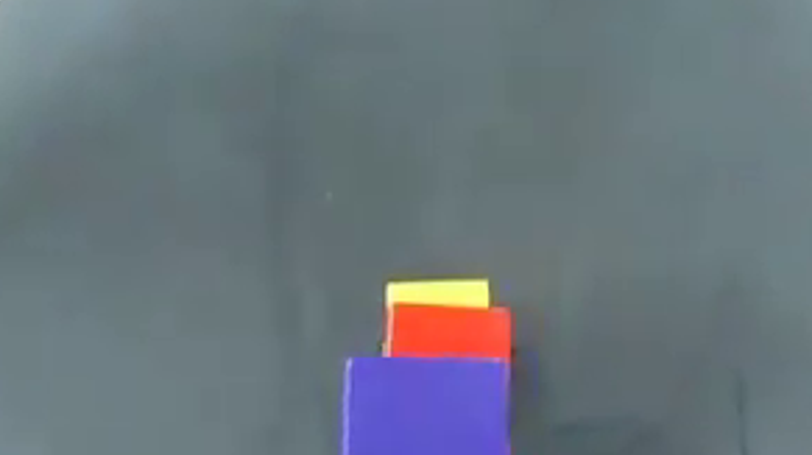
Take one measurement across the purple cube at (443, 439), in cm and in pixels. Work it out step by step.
Real size ≈ 3.4 cm
Edges: (344, 439), (509, 439)
Apparent size = 509 − 344 = 165 px
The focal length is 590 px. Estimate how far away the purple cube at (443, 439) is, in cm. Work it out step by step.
Distance = focal length × real size / apparent size = 590 × 3.4 / 165 = 12.2 cm
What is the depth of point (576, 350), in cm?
25.7
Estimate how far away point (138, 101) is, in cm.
29.8
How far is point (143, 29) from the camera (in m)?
0.316
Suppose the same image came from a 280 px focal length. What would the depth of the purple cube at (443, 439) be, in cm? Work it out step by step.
Distance = focal length × real size / apparent size = 280 × 3.4 / 165 = 5.8 cm
